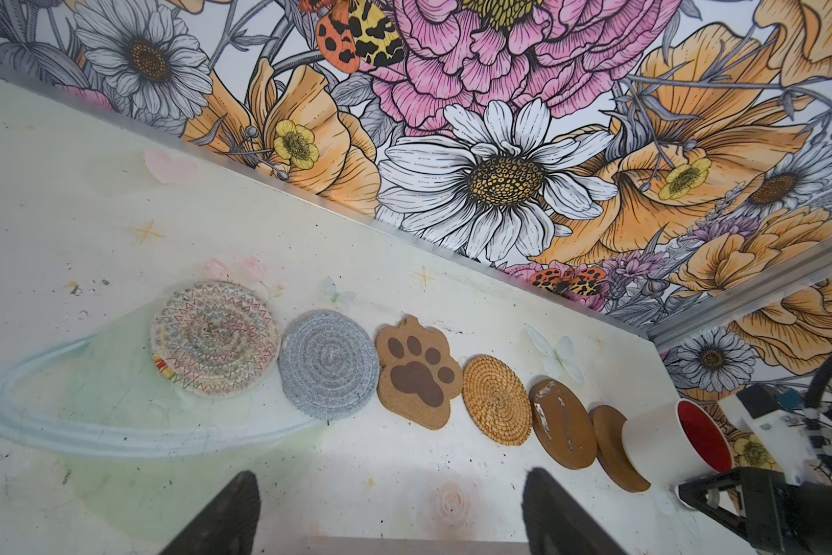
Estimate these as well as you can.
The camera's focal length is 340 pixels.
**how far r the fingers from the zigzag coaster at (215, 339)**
~10.5 in

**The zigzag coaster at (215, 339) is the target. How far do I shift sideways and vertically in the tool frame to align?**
left by 6.1 in, then down by 3.3 in

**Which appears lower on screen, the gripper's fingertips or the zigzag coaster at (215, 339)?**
the gripper's fingertips

